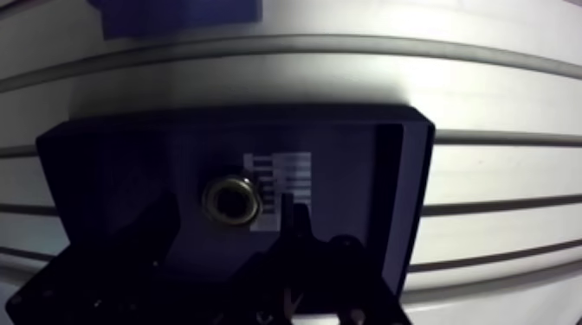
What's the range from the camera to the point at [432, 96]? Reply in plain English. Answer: As far as I can tell, the point at [432, 96] is 16.6 centimetres from the camera.
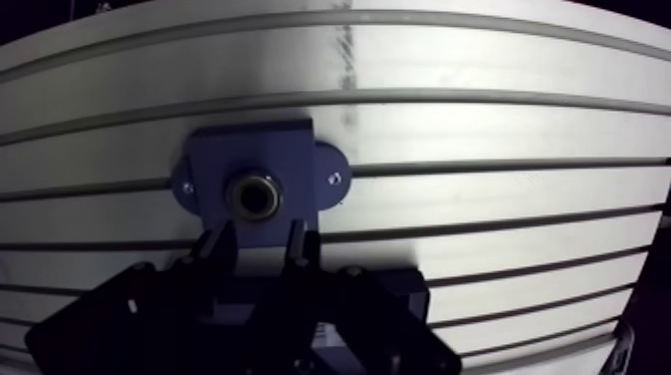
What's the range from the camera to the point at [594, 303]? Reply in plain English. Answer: As far as I can tell, the point at [594, 303] is 33.1 centimetres from the camera.
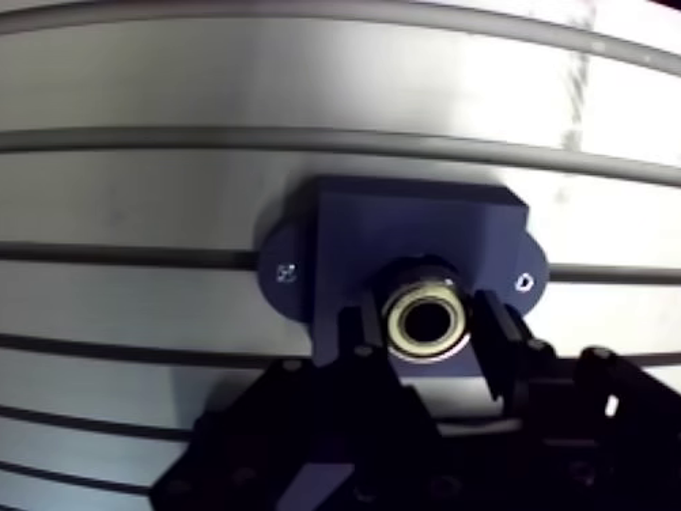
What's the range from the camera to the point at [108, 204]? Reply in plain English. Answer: As far as I can tell, the point at [108, 204] is 19.5 centimetres from the camera.
